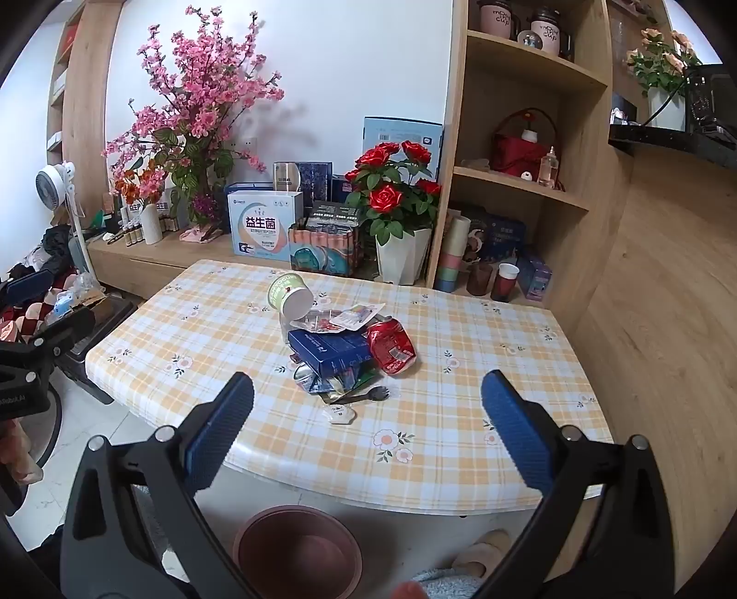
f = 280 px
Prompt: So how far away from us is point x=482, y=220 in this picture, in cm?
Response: 87.0 cm

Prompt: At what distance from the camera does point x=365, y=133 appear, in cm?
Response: 87.1 cm

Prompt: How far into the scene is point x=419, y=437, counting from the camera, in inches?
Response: 16.2 in

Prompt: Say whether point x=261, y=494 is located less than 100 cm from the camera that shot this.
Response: yes

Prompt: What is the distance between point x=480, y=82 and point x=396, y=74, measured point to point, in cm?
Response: 30.2 cm

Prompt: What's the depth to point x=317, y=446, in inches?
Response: 15.1 in

